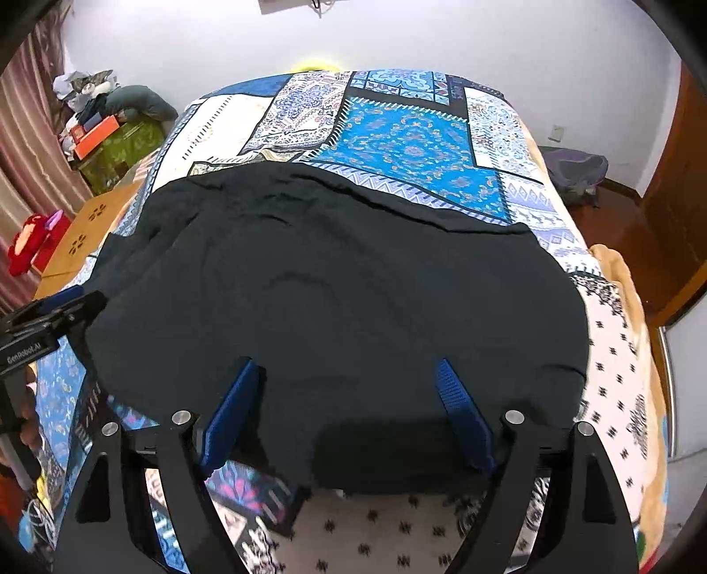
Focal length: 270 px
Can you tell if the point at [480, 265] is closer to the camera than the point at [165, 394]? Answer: No.
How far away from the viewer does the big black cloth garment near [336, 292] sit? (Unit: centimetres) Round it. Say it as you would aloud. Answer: Fourteen centimetres.
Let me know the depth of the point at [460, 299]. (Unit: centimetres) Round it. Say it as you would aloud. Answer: Fourteen centimetres.
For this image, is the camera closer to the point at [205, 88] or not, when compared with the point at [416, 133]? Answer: No.
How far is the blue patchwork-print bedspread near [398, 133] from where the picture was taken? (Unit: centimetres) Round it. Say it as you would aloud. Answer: Thirty-nine centimetres.
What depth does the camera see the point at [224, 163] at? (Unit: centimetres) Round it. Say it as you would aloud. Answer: Thirty-nine centimetres.
